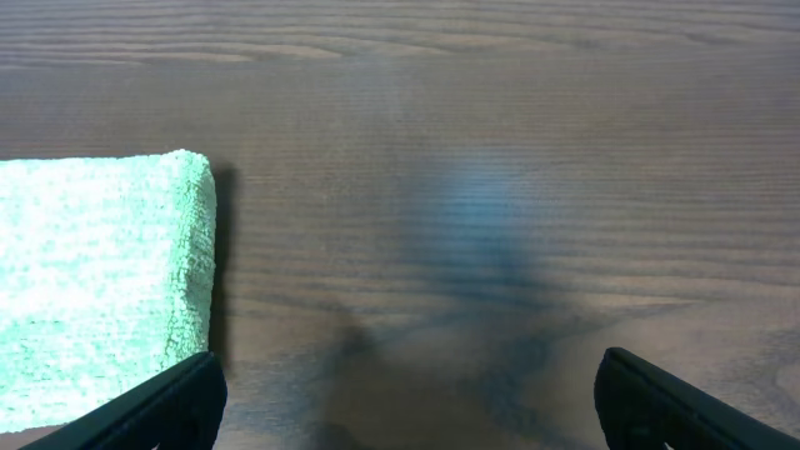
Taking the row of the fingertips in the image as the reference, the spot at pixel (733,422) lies below it.
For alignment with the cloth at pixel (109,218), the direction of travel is left.
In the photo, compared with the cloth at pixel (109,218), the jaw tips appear lower.
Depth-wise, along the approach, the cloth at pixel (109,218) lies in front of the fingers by 0.082 metres.
